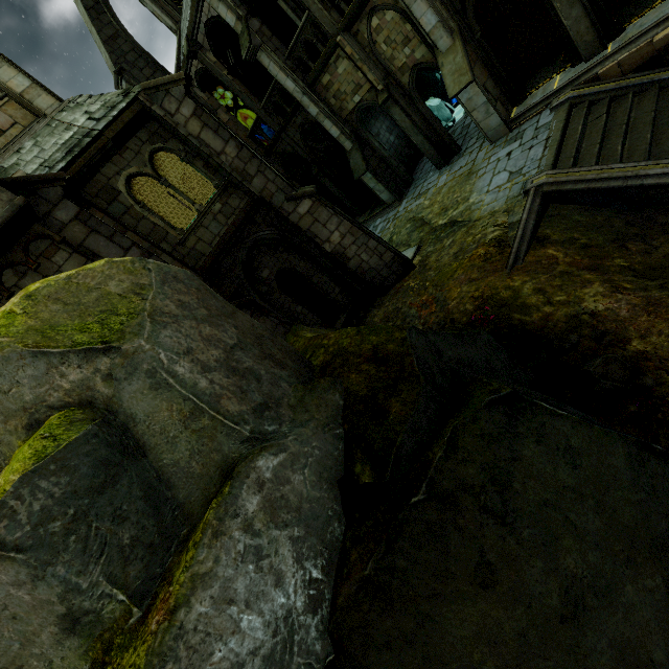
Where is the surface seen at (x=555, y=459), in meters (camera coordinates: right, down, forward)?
(2.14, 1.21, 3.24)

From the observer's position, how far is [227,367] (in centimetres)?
355

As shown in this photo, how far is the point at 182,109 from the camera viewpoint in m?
8.80

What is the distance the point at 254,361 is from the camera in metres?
3.88

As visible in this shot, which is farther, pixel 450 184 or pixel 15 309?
pixel 450 184

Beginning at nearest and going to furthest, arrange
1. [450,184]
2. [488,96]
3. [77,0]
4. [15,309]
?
1. [15,309]
2. [488,96]
3. [450,184]
4. [77,0]

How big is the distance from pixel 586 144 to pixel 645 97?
6.42 ft

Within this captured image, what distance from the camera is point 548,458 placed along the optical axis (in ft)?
10.6

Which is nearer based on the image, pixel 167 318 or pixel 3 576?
pixel 3 576

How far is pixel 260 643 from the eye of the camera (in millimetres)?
2461

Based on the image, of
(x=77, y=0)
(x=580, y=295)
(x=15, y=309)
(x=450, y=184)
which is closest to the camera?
(x=15, y=309)

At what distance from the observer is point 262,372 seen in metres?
3.87

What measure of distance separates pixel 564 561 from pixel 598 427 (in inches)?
53.0

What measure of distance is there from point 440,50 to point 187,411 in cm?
1419

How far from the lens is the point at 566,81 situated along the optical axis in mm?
10594

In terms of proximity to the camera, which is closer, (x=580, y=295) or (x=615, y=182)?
(x=580, y=295)

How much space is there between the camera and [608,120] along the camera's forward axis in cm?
955

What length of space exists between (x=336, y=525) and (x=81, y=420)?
8.18 feet

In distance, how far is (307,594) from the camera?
280 cm

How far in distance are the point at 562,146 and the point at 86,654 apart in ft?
44.9

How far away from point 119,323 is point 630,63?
46.8 feet

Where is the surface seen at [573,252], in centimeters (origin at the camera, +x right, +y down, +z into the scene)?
(564, -194, 790)

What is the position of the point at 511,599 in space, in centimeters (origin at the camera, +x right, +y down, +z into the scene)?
(149, 223, 281)
